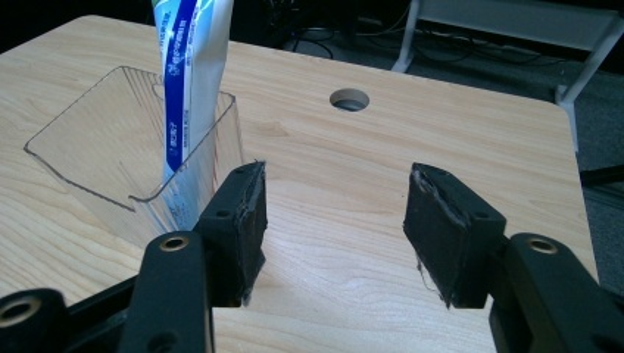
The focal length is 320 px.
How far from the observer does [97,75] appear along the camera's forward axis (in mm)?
451

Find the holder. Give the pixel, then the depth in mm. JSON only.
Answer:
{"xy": [94, 138], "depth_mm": 240}

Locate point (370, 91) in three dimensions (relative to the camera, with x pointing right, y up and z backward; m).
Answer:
(0.076, 0.109, -0.413)

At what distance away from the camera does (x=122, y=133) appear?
0.259m

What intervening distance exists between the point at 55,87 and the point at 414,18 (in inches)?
55.77

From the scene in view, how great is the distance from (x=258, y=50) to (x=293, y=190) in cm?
28.3

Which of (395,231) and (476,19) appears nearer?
(395,231)

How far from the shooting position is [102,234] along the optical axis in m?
0.279

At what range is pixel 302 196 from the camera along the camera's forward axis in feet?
0.994

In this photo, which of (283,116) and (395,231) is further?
(283,116)

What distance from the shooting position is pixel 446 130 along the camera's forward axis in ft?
1.186

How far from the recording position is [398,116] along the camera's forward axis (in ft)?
1.243

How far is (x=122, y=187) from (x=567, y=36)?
1.631 metres

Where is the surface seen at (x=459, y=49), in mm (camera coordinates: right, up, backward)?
(824, 705, -1765)

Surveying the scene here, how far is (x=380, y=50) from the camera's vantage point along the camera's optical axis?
173.8cm

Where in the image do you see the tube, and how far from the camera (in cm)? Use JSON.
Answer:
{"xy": [187, 72], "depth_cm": 17.3}

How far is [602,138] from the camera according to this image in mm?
1319

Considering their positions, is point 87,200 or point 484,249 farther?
point 87,200

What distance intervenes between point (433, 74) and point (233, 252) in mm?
1735
